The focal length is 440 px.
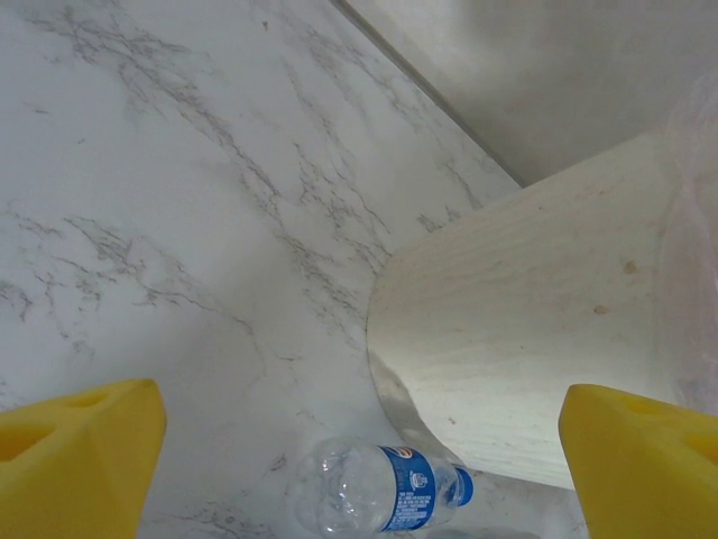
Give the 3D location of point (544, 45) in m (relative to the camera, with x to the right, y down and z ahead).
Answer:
(0.206, -0.244, 0.479)

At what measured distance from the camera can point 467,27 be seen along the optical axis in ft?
1.581

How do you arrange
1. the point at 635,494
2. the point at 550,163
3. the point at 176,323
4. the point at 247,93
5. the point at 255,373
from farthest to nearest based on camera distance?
the point at 550,163
the point at 247,93
the point at 255,373
the point at 176,323
the point at 635,494

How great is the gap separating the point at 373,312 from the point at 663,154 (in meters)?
0.232

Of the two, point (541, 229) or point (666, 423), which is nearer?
point (666, 423)

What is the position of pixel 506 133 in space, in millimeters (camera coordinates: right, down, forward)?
(205, -185, 601)

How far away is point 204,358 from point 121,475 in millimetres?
212

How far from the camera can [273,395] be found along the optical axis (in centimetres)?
30.9

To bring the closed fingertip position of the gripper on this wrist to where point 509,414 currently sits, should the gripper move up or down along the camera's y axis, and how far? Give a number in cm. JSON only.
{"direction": "down", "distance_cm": 6.2}

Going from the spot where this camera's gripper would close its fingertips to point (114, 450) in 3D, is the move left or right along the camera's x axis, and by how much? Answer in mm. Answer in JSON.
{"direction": "left", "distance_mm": 45}

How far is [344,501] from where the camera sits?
0.877ft

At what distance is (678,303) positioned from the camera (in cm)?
19.1

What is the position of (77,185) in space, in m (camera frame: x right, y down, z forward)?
(-0.166, -0.049, 0.259)

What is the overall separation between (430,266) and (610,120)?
38.0 centimetres

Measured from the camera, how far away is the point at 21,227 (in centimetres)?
23.7

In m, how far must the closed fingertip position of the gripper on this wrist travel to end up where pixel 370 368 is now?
0.280

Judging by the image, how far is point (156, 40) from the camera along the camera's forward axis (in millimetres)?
313

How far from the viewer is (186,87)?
321mm

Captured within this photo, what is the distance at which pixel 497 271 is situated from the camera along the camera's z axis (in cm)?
27.9

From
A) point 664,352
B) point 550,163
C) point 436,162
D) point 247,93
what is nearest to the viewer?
point 664,352

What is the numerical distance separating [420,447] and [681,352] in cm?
22.3

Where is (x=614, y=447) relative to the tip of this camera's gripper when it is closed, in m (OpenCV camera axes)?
(0.044, 0.002, -0.019)

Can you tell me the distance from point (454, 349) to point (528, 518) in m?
0.295

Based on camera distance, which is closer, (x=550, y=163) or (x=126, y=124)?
(x=126, y=124)

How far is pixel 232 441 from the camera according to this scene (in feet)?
0.928

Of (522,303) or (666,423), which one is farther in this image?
(522,303)

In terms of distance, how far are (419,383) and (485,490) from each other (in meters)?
0.185
